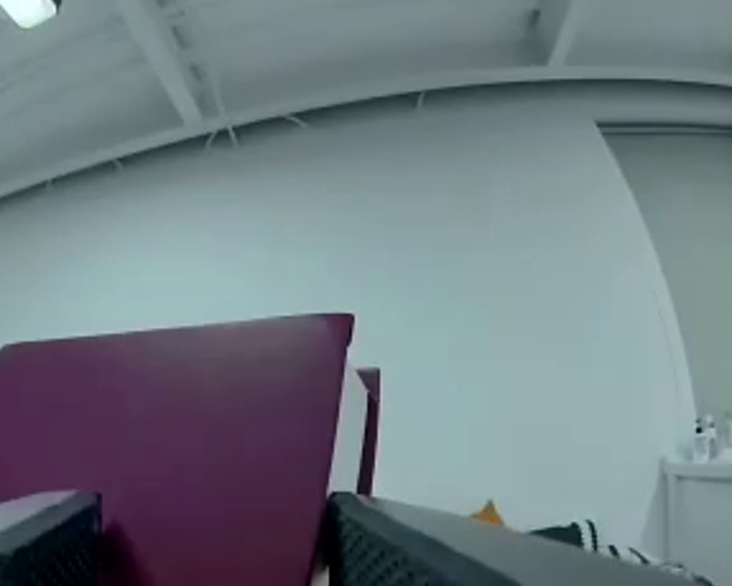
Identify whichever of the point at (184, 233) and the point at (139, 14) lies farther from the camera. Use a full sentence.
Comparing the point at (139, 14) and the point at (184, 233), the more distant object is the point at (184, 233).
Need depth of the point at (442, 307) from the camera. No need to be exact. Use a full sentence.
From the viewpoint of this photo, the point at (442, 307) is 1.7 meters away.
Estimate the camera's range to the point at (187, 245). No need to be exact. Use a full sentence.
The point at (187, 245) has a depth from the camera of 1.8 meters.
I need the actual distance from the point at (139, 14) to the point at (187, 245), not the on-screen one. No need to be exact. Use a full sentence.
A string stretched from the point at (139, 14) to the point at (187, 245) would measure 1.1 meters.
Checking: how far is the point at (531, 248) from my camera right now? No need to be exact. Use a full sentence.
The distance between the camera and the point at (531, 248) comes out to 1.8 meters.
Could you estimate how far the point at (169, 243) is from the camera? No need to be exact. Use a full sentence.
The point at (169, 243) has a depth from the camera of 1.8 meters.
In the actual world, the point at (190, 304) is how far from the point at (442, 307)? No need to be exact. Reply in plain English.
Straight-line distance, the point at (190, 304) to the point at (442, 307): 1.1 meters.
